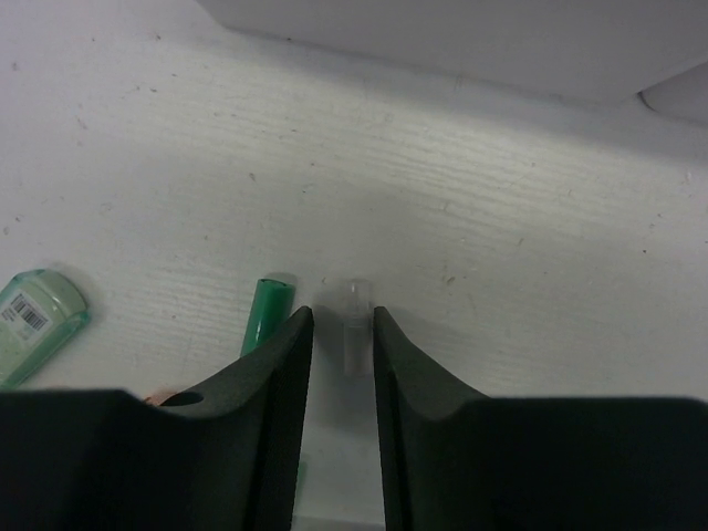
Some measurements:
Q: depth from camera for the surface at 389,258
Options: 20 in | 6 in | 3 in | 11 in
A: 6 in
Q: Find which of the surface at 407,40 and the surface at 469,151 lies farther from the camera.
Options: the surface at 469,151 | the surface at 407,40
A: the surface at 469,151
Q: how far away is the surface at 34,236 from the camera in this shot
Options: 2 in | 6 in | 4 in
A: 6 in
Q: Estimate depth: the surface at 645,176.
Options: 3 in | 6 in
A: 6 in
Q: Relative to the camera, is the surface at 457,249 nearer than the surface at 531,62?
Options: Yes | No
A: No
Q: Estimate, in the real 3D scene, the distance from the surface at 645,176 to the surface at 469,151.
Options: 2 in | 4 in
A: 2 in
